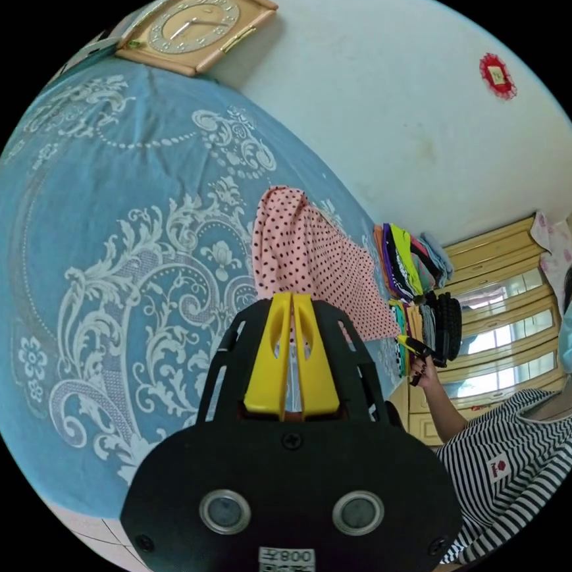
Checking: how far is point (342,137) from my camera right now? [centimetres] 81.9 cm
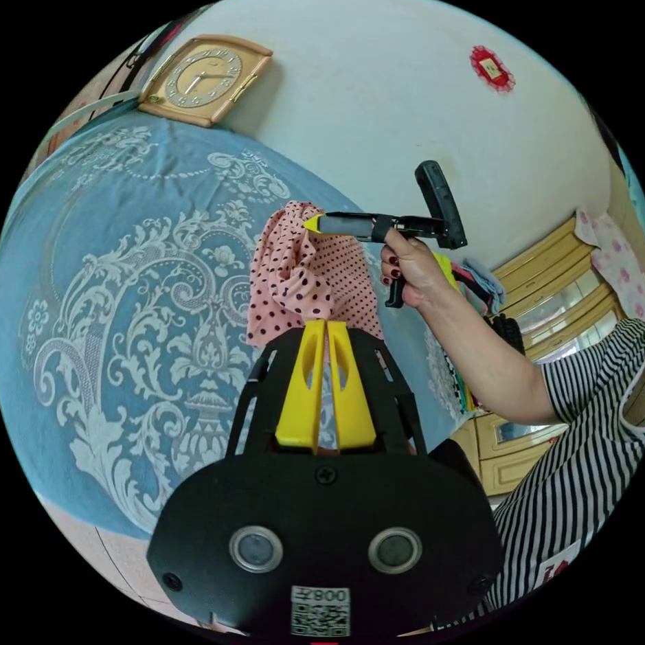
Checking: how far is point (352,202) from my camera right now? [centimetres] 102.7 cm
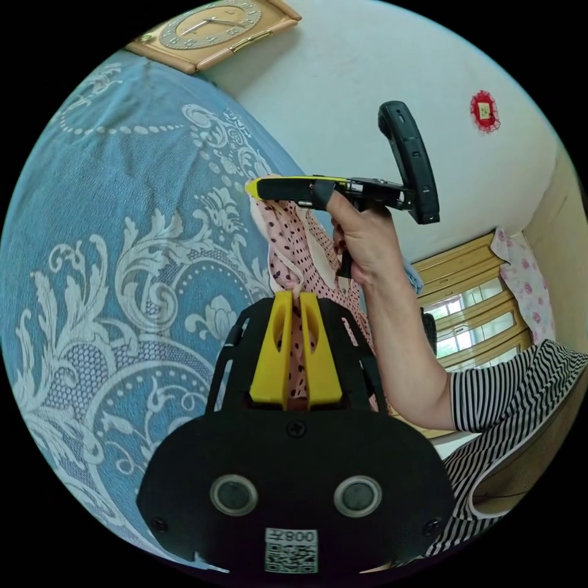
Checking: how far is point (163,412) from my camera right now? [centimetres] 9.1 cm
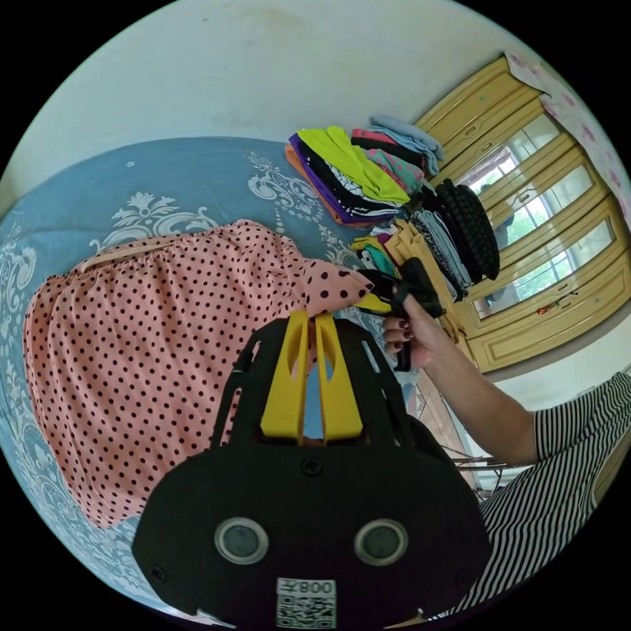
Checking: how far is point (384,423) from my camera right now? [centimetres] 6.3 cm
